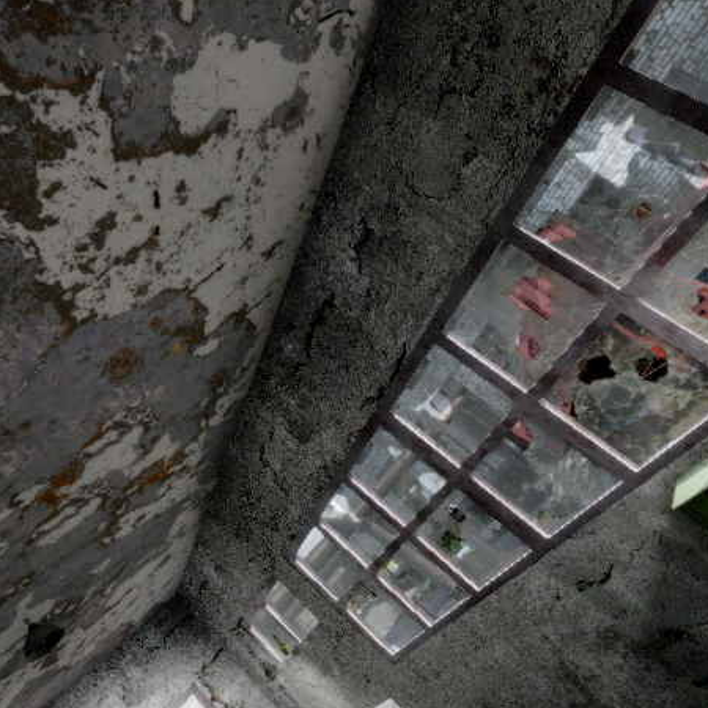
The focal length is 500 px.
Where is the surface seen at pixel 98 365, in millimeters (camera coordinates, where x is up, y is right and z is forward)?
(-110, -2307, 4290)

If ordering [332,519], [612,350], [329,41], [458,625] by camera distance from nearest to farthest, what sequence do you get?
1. [329,41]
2. [458,625]
3. [612,350]
4. [332,519]

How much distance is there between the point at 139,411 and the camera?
5.32 metres

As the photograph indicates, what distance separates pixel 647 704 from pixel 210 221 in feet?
22.7

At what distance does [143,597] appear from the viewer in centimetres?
990

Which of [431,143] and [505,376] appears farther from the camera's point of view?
[505,376]

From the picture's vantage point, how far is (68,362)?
3953 millimetres

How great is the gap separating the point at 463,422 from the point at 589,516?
66.3 feet

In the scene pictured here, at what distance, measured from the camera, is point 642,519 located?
506 centimetres

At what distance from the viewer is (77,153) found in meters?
2.97

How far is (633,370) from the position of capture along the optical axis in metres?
23.7

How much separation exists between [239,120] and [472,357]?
3174 millimetres

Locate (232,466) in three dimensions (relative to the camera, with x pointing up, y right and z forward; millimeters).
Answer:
(-1983, -2162, 8511)

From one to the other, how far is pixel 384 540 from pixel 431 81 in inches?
527

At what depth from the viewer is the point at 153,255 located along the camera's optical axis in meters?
4.05

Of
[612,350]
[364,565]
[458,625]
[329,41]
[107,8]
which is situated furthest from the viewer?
[612,350]

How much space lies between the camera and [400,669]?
8.01 metres

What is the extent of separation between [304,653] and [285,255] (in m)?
7.95

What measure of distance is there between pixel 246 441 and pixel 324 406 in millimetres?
1984

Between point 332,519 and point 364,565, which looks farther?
point 332,519

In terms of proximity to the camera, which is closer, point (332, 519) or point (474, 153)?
point (474, 153)

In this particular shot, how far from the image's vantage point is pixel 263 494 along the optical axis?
8307 millimetres

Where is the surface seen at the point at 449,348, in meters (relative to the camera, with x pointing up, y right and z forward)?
(0.04, 0.98, 5.53)
